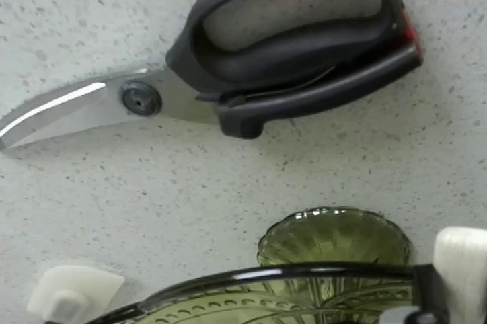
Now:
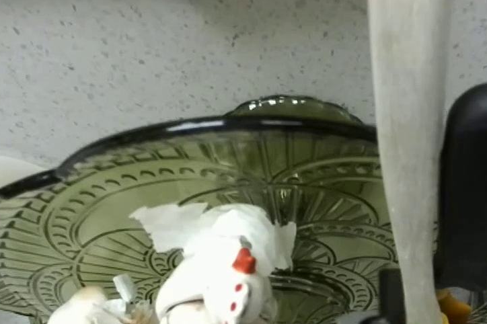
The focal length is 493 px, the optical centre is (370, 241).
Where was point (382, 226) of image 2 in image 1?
out of view
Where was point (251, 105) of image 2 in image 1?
[297, 216]
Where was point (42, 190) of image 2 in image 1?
[127, 320]
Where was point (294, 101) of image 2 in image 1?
[335, 212]
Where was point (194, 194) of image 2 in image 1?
[252, 318]
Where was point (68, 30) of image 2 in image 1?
[144, 165]
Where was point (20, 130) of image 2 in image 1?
[96, 243]
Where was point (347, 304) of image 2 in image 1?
out of view
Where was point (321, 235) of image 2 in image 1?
out of view
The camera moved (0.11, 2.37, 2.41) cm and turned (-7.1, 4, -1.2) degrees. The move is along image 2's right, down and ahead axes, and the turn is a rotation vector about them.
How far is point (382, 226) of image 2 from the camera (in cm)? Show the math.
Match in image 1: out of view, so can't triangulate
Depth ≈ 22.3 cm
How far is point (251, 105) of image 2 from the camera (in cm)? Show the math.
Match in image 1: (297, 216)
Lens distortion: small
Corrected for the turn = (297, 216) rotated by (7.1, -4, 1.2) degrees = (261, 151)
Shift in y = 151 − 105 = 46 px
Pixels from centre = 151 − 241 = -90 px
Depth = (focal length × move down − pixels from centre × move ahead) / shift = (493 × 2.37 − (-90) × 2.41) / 46 = (1168.41 − (-216.9)) / 46 = 1385.31 / 46 = 30.1 cm
